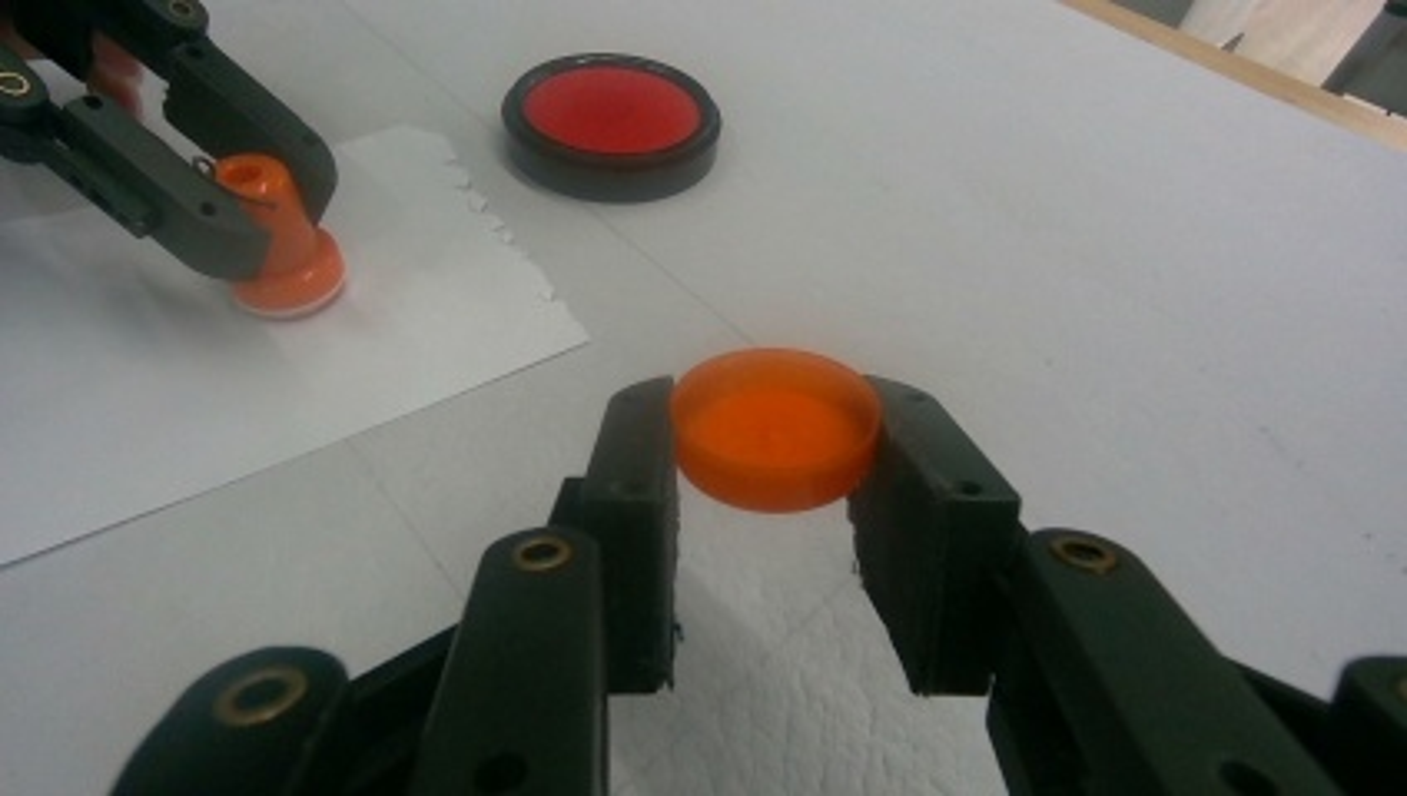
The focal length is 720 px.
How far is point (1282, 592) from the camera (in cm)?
15.5
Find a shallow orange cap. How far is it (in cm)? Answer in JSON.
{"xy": [778, 429], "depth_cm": 8.2}
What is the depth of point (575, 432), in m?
0.162
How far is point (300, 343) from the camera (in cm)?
17.0
